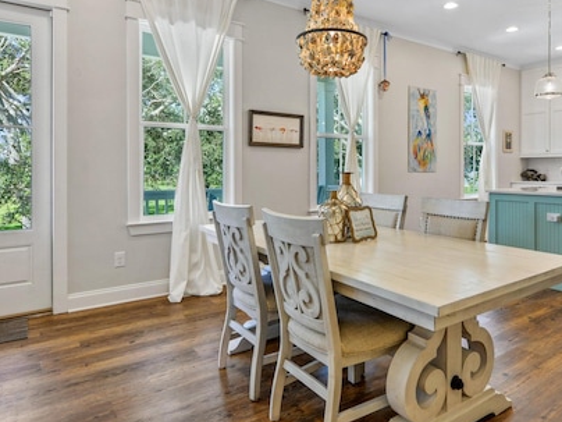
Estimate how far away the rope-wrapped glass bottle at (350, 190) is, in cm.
238.3
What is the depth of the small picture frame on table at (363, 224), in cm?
232.2
